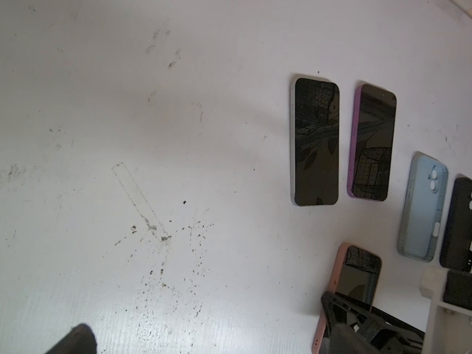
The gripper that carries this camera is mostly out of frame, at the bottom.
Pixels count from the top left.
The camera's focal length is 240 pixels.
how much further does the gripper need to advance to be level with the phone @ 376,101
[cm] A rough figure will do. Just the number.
30

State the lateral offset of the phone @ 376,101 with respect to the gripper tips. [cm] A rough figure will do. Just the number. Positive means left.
-23

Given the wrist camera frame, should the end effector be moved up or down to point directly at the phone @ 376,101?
up

